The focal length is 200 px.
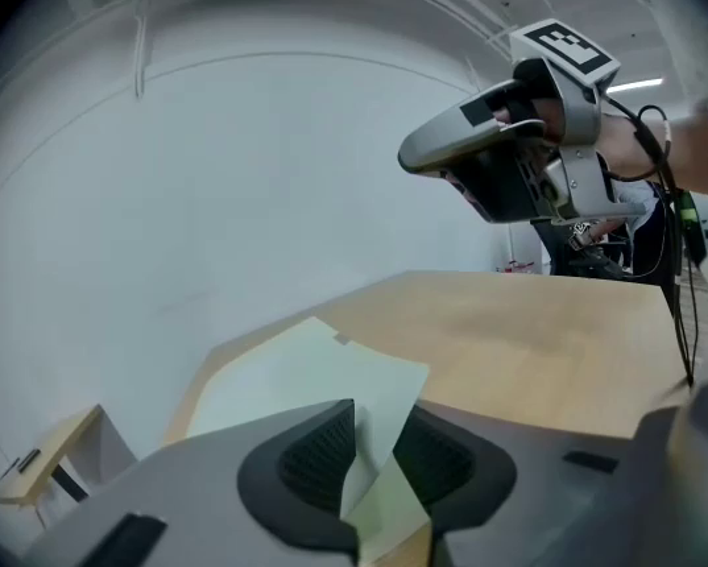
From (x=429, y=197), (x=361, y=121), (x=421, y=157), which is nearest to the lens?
(x=421, y=157)

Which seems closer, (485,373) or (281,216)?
(485,373)

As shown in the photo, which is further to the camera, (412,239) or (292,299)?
(412,239)

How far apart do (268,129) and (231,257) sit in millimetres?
608

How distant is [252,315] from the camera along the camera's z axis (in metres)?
0.81

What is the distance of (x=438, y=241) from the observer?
1.21 metres

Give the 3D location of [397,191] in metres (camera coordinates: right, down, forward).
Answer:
(0.238, -0.524, 1.066)

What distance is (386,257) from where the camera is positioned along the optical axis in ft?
3.47

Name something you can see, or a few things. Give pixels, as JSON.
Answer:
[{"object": "folder", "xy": [307, 369]}]

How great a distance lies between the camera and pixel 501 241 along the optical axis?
1538mm

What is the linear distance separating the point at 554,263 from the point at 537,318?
4.073ft

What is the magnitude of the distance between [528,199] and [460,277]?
1.967 feet

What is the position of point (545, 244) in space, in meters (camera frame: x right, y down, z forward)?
(1.284, -0.298, 1.001)

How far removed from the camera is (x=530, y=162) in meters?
0.10

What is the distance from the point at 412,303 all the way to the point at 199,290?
0.82 metres

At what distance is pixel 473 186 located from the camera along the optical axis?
0.14m

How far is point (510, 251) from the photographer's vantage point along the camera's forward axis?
5.300 ft

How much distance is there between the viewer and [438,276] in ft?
2.49
